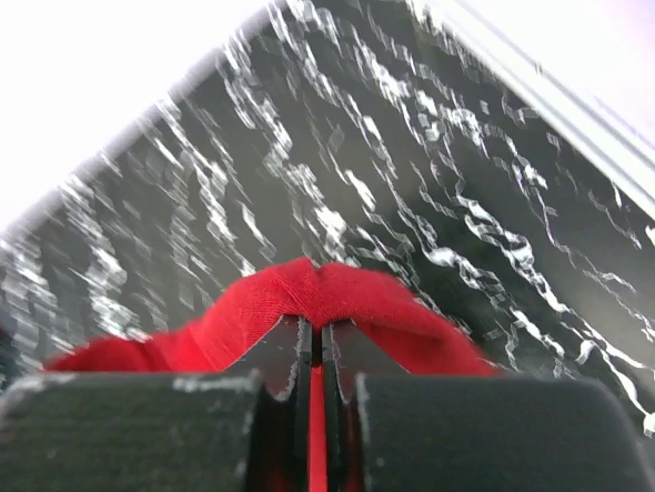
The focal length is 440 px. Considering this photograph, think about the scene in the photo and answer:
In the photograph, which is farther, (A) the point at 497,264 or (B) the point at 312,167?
(B) the point at 312,167

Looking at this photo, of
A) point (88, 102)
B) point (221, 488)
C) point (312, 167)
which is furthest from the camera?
point (88, 102)

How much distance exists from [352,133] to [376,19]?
0.548 ft

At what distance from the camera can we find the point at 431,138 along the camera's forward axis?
19.90 inches

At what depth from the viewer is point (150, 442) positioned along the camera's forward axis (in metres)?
0.031

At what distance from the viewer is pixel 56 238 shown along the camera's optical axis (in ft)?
2.254

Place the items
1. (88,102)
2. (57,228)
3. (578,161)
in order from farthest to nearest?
(57,228)
(88,102)
(578,161)

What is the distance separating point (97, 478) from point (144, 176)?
68.5cm

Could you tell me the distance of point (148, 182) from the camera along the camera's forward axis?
0.646 m

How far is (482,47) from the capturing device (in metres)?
0.511

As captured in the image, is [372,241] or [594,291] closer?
[594,291]

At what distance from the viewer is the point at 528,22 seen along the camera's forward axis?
0.485 metres

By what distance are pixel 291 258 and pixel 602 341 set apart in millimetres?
332

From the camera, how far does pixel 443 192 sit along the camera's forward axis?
19.09 inches

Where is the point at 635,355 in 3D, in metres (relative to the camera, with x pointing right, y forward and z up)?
(0.275, 0.387, -0.098)

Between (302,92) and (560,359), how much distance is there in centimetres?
44.0

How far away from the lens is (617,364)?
0.391 metres

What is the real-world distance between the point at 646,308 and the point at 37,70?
0.747 meters

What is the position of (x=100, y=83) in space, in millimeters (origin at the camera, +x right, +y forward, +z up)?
(-329, 618, 235)

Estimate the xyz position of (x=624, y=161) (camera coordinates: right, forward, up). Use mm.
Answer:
(293, 428, 83)

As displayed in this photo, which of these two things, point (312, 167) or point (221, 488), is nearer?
point (221, 488)

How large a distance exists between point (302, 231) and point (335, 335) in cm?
43.6

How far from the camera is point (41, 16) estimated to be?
0.510m
